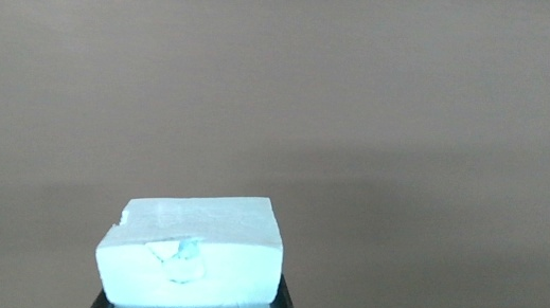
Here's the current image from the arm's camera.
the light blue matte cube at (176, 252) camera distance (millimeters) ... 127
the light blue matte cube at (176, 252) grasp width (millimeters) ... 58
